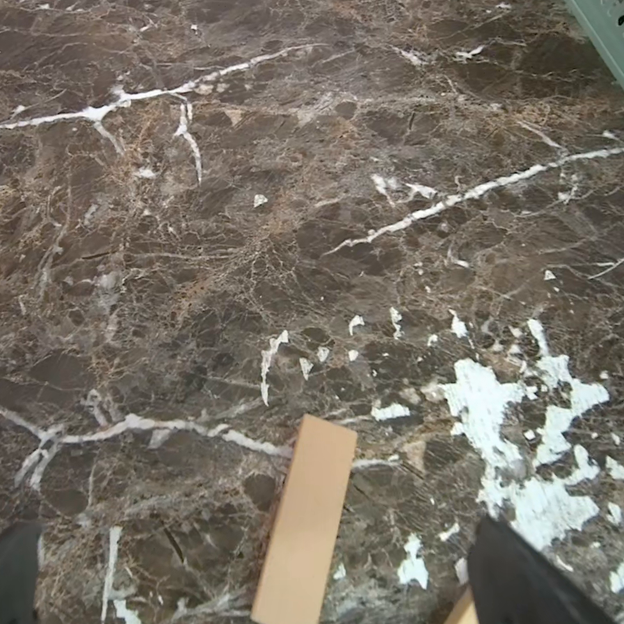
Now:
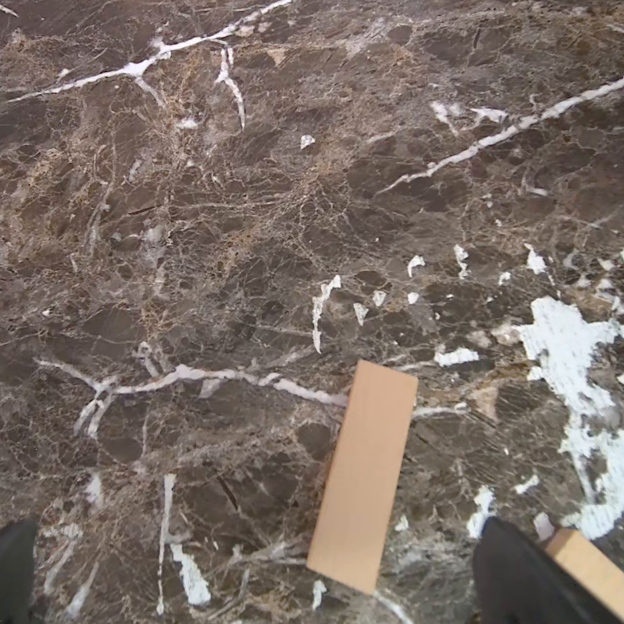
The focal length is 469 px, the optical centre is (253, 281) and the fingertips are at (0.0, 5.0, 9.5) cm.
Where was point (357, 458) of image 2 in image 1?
[301, 507]
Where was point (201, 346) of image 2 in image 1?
[152, 396]
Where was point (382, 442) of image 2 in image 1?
[324, 492]
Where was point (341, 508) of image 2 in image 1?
[285, 558]
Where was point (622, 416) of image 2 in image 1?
[528, 468]
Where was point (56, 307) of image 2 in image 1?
[0, 351]
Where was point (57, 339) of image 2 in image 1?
[0, 384]
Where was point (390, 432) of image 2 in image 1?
[332, 482]
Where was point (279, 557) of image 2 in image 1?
[223, 609]
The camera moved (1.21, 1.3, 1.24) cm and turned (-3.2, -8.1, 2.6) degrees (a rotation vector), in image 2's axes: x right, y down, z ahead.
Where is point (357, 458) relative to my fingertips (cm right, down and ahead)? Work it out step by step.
Same point in image 1: (301, 507)
Lens distortion: small, but non-square pixels can throw off triangulation
Depth by eye: about 20.9 cm
Right of the camera: about 4.6 cm
Down from the camera: about 7.4 cm
From the fingertips = (right, down, depth) - fingertips = (4.6, 7.4, 20.9) - (0.0, 5.0, 9.5) = (4.6, 2.4, 11.4) cm
Between the fingers? no
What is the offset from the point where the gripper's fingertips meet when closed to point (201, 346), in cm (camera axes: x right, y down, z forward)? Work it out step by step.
Same point in image 1: (152, 396)
Lens distortion: small
With the camera's turn undone = (152, 396) rotated by (3.2, 8.1, -2.6) degrees = (225, 369)
Shift in x = 225 - 201 = 24 px
Pixels from centre = 225 - 253 = -28 px
Depth = (focal length * move right - pixels from centre * move ahead) / shift = (469 * 1.21 - (-28) * 1.24) / 24 = (567.49 - (-34.72)) / 24 = 602.21 / 24 = 25.1 cm
Right of the camera: about -2.8 cm
Down from the camera: about 3.3 cm
From the fingertips = (right, down, depth) - fingertips = (-2.8, 3.3, 25.1) - (0.0, 5.0, 9.5) = (-2.8, -1.7, 15.6) cm
Between the fingers? no
